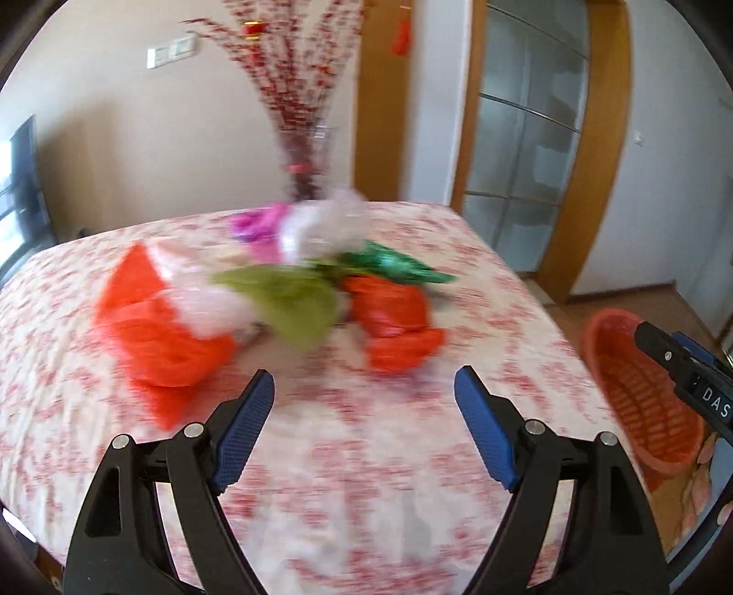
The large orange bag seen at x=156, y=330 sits 158 mm from the camera.
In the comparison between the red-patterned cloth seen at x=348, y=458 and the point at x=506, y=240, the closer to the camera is the red-patterned cloth seen at x=348, y=458.
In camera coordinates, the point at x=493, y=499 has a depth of 140 mm.
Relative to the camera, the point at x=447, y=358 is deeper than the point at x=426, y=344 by 33 mm.
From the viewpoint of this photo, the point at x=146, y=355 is 139 mm away.
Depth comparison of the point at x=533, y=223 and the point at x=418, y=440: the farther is the point at x=533, y=223.
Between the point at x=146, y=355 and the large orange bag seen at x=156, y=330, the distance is 24 mm.
